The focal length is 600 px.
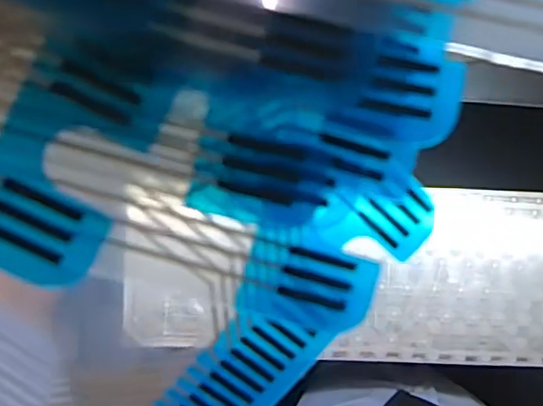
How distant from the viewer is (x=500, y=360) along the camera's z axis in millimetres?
411

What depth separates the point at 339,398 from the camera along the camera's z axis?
0.475 meters

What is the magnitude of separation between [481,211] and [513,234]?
0.096ft

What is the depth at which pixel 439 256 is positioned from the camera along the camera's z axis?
42.7 centimetres

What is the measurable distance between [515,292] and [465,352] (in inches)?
2.28

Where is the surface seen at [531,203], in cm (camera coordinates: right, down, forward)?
(19.4, 0.0, 42.8)

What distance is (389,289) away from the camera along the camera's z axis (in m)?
0.422

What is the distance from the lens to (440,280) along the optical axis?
422mm

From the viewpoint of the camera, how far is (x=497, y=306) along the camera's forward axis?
0.416m

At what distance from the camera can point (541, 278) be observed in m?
0.415

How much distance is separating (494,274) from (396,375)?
0.169m

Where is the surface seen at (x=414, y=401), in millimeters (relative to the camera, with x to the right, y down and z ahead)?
(108, 151, 431)

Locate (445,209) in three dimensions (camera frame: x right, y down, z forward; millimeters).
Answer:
(129, 5, 434)

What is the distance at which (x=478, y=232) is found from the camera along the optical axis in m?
0.429

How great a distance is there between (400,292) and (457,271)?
0.151ft

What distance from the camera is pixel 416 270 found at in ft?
1.390
